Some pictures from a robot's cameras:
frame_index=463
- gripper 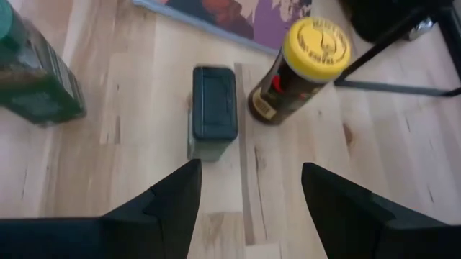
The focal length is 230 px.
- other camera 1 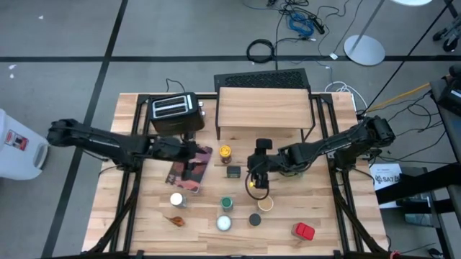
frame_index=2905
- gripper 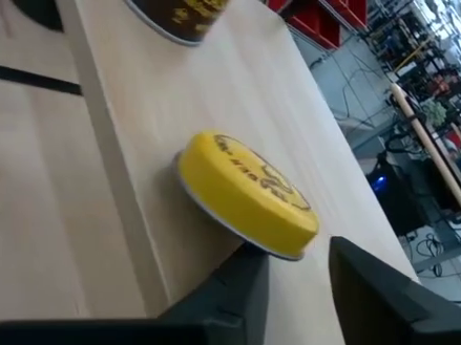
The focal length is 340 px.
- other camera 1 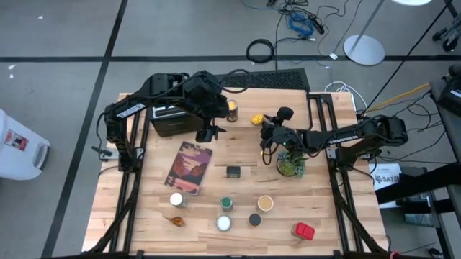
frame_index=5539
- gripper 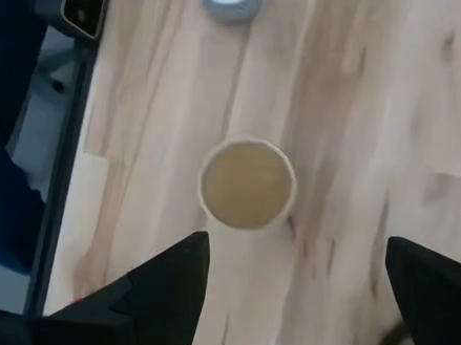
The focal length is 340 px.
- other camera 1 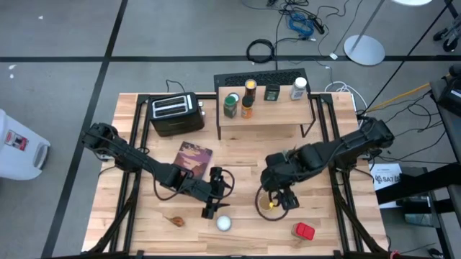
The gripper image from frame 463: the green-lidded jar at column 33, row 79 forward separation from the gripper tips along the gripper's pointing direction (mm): 57
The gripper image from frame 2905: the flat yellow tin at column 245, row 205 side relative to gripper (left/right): left
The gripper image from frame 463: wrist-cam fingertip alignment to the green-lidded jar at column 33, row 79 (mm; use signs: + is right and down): [-141, -34]
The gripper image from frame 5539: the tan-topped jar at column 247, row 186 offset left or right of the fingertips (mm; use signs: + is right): -24
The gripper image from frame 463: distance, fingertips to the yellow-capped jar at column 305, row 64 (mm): 90
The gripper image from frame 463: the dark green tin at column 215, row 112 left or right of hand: left
